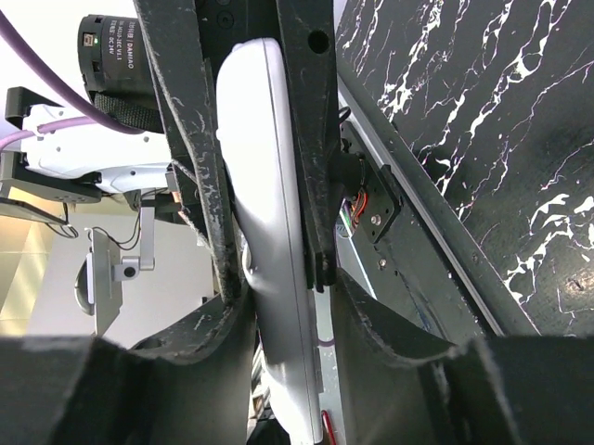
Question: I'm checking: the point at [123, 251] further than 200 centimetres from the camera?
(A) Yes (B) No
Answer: B

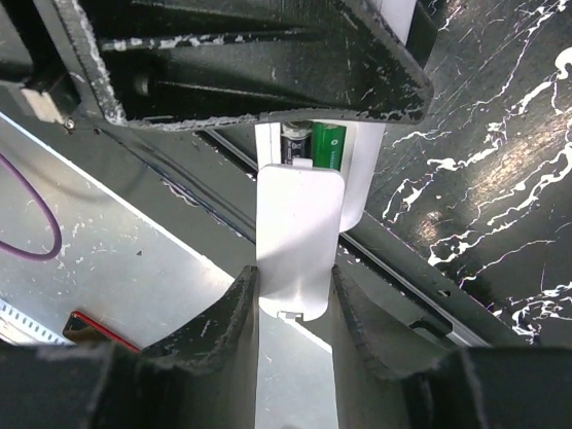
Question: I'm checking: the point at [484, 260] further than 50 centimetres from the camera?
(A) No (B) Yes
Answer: A

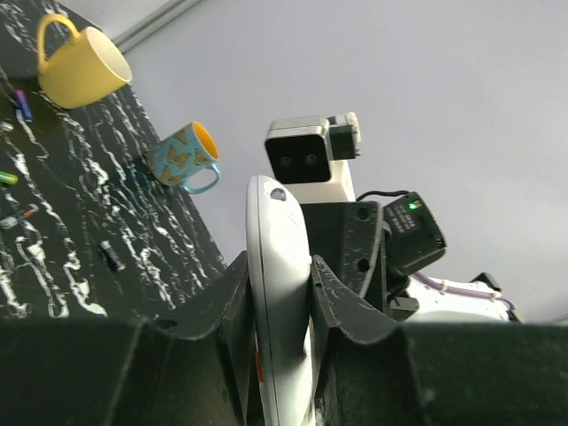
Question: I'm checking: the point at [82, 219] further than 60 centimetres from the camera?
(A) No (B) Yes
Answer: A

